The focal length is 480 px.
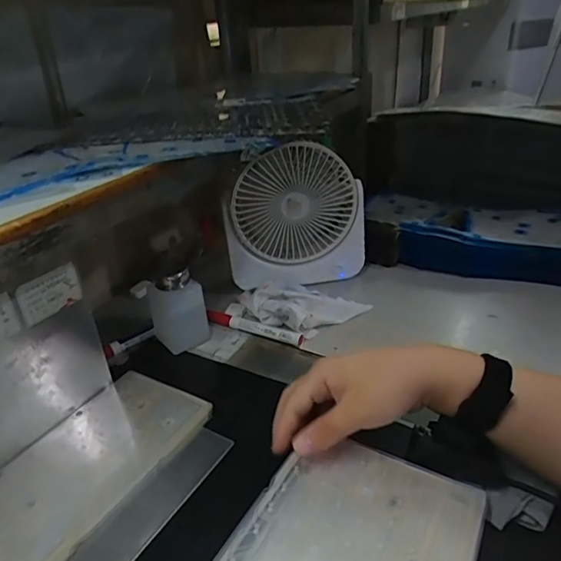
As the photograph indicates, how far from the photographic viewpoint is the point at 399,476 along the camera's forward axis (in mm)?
375

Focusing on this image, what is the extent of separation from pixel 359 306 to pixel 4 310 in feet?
1.35

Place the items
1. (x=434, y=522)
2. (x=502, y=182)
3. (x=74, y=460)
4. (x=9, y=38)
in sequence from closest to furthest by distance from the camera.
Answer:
(x=434, y=522) → (x=74, y=460) → (x=9, y=38) → (x=502, y=182)

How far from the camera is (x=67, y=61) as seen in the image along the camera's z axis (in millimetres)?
618

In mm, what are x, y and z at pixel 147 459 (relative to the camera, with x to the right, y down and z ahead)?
(-123, 164, 441)

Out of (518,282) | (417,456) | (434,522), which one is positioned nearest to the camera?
(434,522)

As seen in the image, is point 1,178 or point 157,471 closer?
point 1,178

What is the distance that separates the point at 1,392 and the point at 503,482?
0.43 meters

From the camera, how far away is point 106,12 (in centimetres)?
67.6

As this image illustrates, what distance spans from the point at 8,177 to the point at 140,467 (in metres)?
0.27

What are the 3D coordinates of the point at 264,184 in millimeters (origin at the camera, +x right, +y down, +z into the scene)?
(-20, -124, 619)

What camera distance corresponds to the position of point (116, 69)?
68.4cm

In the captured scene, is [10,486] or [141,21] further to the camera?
[141,21]

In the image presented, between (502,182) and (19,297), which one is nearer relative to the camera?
(19,297)

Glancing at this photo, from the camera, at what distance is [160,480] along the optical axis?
42.1 cm

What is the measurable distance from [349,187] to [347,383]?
339 mm

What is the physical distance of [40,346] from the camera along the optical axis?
0.45 meters

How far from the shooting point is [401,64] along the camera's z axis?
1.47 m

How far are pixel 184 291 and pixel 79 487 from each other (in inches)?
9.08

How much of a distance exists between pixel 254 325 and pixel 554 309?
392 millimetres

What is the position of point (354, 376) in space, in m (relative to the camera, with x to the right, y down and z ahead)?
(0.059, 0.076, 0.383)

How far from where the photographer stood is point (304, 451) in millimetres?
374

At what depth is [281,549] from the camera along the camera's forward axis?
1.080ft
